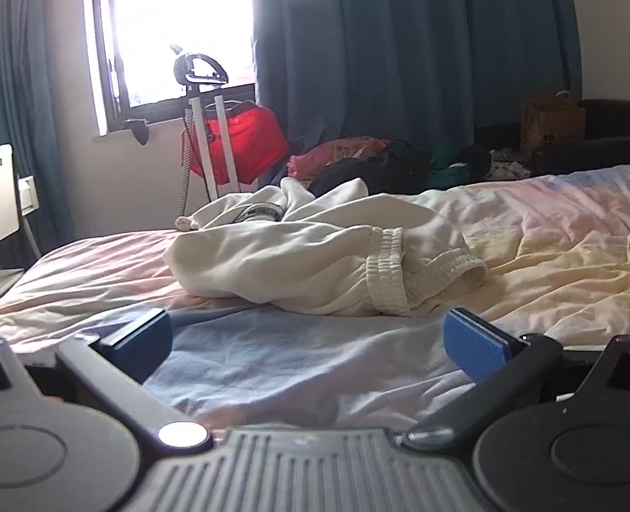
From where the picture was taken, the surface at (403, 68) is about 1.66 m away.
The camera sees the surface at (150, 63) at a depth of 1.81 m.
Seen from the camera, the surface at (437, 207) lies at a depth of 0.76 m.
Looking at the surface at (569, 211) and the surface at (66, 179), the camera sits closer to the surface at (569, 211).
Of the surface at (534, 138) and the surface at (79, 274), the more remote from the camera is the surface at (534, 138).
